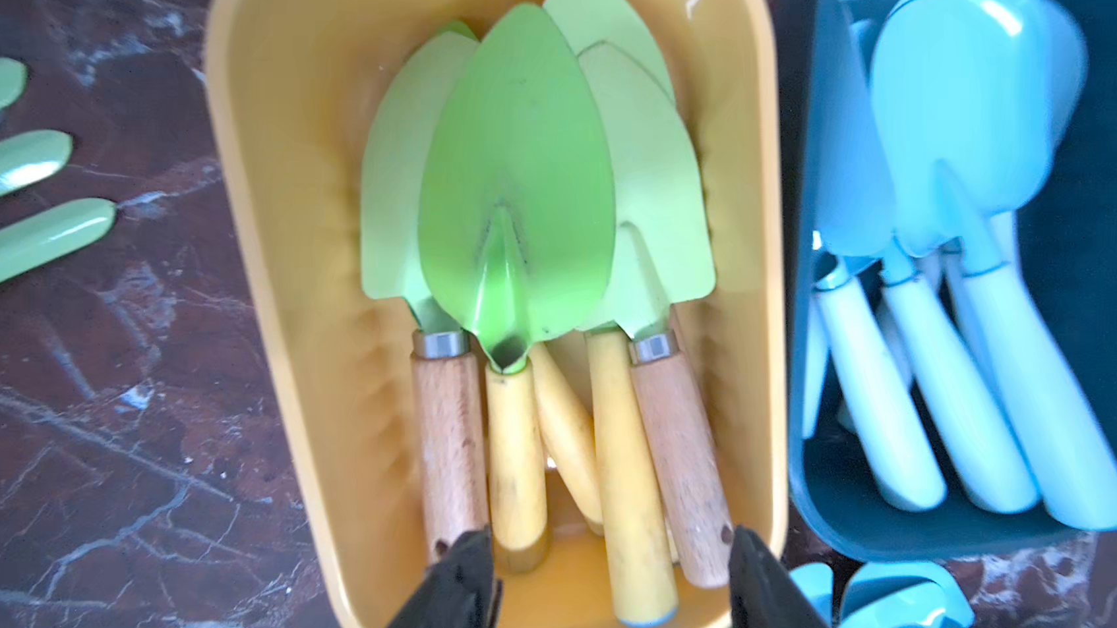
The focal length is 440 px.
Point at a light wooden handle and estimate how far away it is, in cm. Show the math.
Location: (643, 582)
Endpoints: (600, 481), (654, 475)
Size in pixels = √((654 − 600)² + (481 − 475)²) = 54 px
Physical size ≈ 2.1 cm
Depth = focal length × physical size / size in pixels = 440 × 2.1 / 54 = 17.1 cm
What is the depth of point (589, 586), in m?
0.192
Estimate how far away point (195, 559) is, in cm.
20.8
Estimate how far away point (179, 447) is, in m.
0.199
